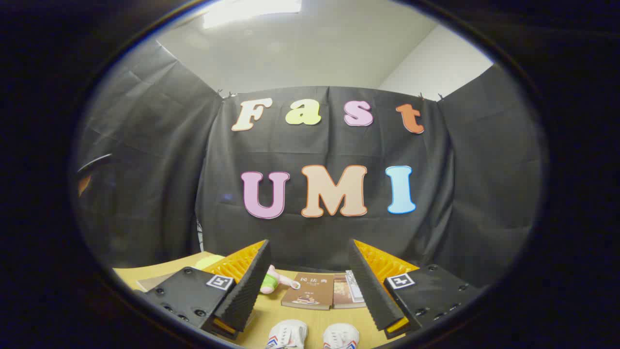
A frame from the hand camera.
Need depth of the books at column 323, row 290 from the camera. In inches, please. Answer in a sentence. Along the camera's viewing axis, the books at column 323, row 290 are 18.5 inches out.
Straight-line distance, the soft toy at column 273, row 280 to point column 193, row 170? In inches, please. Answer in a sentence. The actual distance between the soft toy at column 273, row 280 and point column 193, row 170 is close to 37.2 inches.
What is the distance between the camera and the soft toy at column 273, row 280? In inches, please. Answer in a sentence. The depth of the soft toy at column 273, row 280 is 18.1 inches.
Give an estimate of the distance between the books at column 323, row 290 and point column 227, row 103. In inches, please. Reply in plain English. Straight-line distance, the books at column 323, row 290 to point column 227, row 103: 65.5 inches.
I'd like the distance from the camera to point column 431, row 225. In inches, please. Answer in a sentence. From the viewpoint of this photo, point column 431, row 225 is 29.1 inches away.
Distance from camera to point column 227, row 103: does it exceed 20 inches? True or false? True
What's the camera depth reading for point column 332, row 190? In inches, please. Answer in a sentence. The camera's distance to point column 332, row 190 comes out to 35.1 inches.
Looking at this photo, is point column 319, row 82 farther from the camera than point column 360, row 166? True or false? True
